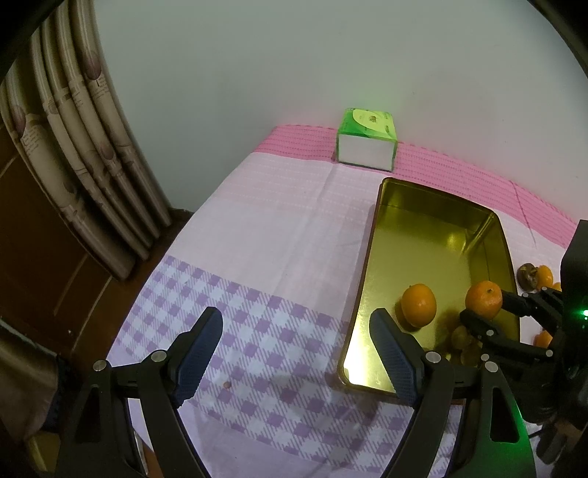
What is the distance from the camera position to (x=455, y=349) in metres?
0.169

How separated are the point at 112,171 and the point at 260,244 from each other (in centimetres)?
80.6

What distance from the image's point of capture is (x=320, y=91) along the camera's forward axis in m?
0.374

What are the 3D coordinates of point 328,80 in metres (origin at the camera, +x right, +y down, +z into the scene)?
(0.065, -0.330, 0.349)

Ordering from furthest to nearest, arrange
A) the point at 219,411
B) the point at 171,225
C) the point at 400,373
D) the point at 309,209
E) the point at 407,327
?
the point at 171,225 > the point at 309,209 > the point at 407,327 > the point at 219,411 > the point at 400,373

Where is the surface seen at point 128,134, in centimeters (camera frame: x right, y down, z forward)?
(-66.8, -45.9, 63.6)

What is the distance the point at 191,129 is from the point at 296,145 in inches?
15.15

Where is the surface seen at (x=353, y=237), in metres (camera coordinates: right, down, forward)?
(0.069, -0.014, 0.261)

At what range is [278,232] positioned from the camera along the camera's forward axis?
273 millimetres

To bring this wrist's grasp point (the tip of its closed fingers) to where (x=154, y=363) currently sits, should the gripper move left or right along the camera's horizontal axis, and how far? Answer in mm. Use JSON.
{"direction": "left", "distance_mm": 51}

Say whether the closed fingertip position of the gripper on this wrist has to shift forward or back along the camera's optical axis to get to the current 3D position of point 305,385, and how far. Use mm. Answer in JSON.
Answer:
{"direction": "forward", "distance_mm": 40}

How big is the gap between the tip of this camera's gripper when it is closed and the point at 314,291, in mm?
95

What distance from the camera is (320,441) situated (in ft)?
0.455

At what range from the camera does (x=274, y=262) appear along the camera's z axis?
248 mm

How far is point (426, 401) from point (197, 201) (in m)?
0.957

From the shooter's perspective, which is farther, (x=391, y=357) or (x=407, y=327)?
(x=407, y=327)

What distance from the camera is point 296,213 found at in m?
0.291

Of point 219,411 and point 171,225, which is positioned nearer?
point 219,411

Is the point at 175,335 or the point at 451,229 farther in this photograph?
the point at 451,229

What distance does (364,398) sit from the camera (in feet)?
0.522

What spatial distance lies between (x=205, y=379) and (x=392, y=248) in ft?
0.798

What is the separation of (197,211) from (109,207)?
2.224 ft

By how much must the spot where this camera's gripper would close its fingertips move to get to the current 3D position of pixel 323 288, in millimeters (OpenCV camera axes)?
(29, 5, 94)

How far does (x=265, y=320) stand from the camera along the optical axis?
0.685ft

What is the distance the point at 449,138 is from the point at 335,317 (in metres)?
0.417

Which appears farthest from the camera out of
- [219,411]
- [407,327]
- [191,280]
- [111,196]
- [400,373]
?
[111,196]

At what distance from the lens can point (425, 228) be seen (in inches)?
10.22
